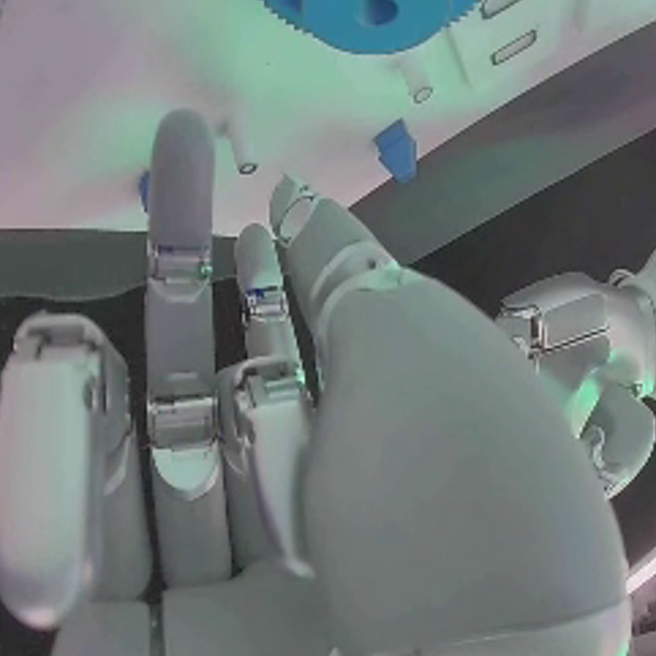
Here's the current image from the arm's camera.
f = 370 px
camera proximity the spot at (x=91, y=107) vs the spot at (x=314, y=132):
The spot at (x=91, y=107)
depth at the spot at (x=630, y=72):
21 centimetres
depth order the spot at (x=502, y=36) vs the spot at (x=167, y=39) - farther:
The spot at (x=502, y=36)
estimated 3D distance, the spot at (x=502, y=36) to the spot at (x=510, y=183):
34 centimetres
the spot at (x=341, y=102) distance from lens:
16 centimetres
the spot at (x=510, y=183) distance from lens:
43 centimetres
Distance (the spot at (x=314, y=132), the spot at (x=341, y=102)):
2 centimetres
